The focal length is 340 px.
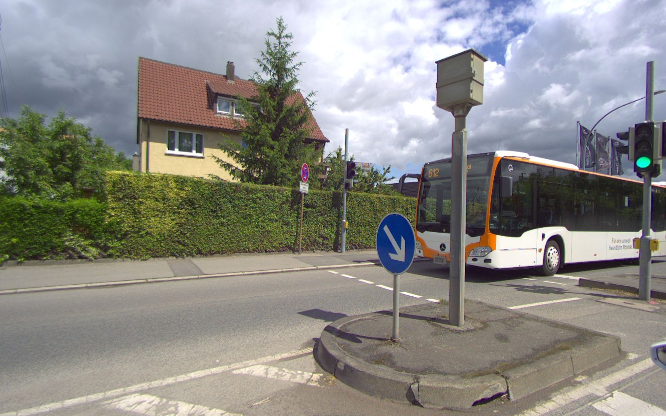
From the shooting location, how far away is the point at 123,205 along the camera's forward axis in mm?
8671

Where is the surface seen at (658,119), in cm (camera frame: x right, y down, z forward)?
(575, -156, 609)

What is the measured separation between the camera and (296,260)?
31.5ft

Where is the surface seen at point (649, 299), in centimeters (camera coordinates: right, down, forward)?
(558, 152, 607)

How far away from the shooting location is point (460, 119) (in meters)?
4.08

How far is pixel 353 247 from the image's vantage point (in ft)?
41.6

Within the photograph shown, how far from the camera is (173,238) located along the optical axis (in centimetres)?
934

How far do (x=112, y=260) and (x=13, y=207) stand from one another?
224 cm

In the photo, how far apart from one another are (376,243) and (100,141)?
371 inches

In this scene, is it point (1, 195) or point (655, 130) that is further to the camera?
point (1, 195)

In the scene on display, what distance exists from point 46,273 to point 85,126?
4.32 meters

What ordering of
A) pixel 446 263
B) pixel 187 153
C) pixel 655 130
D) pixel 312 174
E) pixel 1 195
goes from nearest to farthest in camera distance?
pixel 446 263 → pixel 655 130 → pixel 1 195 → pixel 312 174 → pixel 187 153

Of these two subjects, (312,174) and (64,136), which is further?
(312,174)

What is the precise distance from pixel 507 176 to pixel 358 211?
230 inches

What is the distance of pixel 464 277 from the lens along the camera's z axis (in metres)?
8.13

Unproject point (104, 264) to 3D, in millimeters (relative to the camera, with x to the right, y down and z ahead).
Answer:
(-5433, 1226, 8018)

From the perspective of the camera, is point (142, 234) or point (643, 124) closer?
point (643, 124)

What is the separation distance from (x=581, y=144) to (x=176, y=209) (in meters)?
24.9

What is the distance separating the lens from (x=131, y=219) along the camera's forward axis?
880cm

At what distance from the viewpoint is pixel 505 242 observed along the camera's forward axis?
26.2ft

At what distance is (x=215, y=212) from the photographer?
991 cm

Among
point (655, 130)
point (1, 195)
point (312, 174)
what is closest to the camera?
point (655, 130)

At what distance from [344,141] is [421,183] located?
3.42 m
